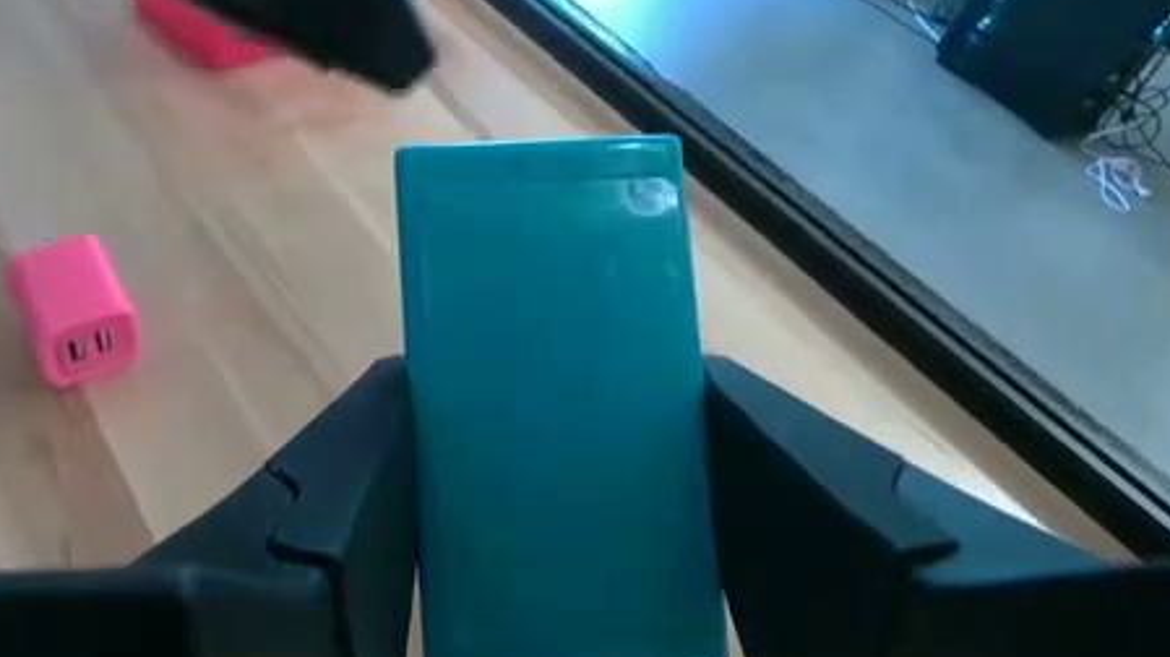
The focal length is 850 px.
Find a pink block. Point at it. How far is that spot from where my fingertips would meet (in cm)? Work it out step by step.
Where the fingertips would meet: pixel (573, 388), depth ≈ 10.9 cm
Pink block: pixel (66, 288), depth ≈ 28.8 cm
Forward = object depth − fingertip depth = 28.8 − 10.9 = 17.9 cm
Right of the fingertips ≈ -15.6 cm
Down from the fingertips ≈ -0.3 cm
Straight-line distance = √(forward² + right² + down²) = √(17.9² + (-15.6)² + (-0.3)²) = 23.7 cm
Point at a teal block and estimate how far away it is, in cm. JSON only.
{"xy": [545, 269], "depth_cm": 9.6}
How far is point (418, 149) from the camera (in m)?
0.10
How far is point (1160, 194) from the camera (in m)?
2.36
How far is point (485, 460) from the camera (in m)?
0.09
